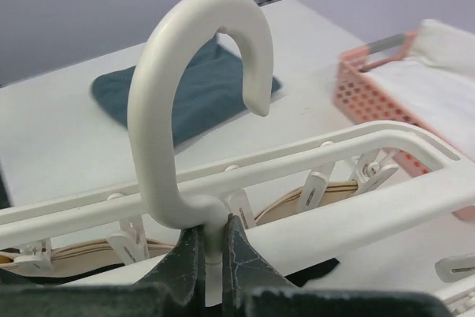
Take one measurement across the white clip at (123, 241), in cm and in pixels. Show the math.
True span ≈ 2.2 cm
Edges: (110, 245), (145, 236)
Span in pixels = √((145 − 110)² + (245 − 236)²) = 36 px
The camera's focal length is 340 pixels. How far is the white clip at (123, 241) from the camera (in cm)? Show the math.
Distance = focal length × true span / span in pixels = 340 × 2.2 / 36 = 20.8 cm
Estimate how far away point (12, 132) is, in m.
0.53
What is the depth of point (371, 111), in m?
0.50
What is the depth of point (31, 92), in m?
0.58
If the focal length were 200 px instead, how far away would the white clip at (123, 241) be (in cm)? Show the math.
Distance = focal length × true span / span in pixels = 200 × 2.2 / 36 = 12.2 cm
